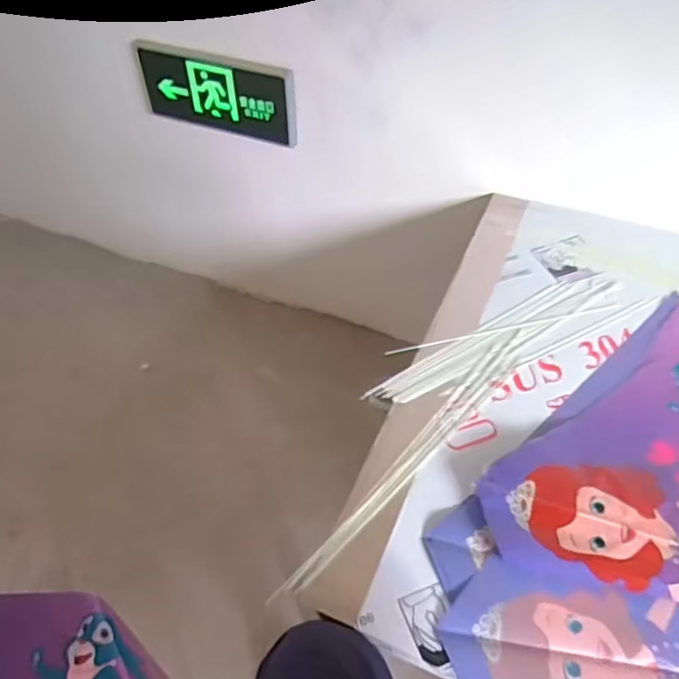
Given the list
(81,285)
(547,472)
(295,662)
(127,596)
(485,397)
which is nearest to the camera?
(295,662)

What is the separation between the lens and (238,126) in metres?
1.304

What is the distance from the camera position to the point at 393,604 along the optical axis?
0.637 m

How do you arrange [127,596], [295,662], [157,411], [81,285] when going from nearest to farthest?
[295,662], [127,596], [157,411], [81,285]

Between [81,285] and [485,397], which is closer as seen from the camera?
[485,397]

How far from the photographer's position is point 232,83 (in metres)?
1.235

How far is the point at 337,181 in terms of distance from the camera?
1.265 metres

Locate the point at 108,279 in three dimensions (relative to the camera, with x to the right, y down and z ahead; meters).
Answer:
(-0.653, -0.170, 1.741)

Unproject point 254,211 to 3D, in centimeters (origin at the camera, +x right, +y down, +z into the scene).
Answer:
(-19.8, -29.7, 142.3)

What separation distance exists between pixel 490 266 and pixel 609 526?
18.56 inches

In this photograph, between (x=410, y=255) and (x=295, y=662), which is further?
(x=410, y=255)

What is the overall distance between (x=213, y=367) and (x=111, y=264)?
50.6cm

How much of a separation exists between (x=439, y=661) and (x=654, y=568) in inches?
9.41

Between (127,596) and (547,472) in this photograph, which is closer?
(547,472)

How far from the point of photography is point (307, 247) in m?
1.387

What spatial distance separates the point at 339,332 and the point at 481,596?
3.198 ft

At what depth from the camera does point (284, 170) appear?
51.27 inches

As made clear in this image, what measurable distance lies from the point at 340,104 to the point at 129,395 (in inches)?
33.06

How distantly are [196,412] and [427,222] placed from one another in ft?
2.300

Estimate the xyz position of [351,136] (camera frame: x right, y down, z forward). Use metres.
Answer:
(0.023, -0.396, 1.197)

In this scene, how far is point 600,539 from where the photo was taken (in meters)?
0.646

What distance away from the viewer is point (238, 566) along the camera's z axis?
1214 mm

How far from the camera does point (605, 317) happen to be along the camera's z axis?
2.963ft
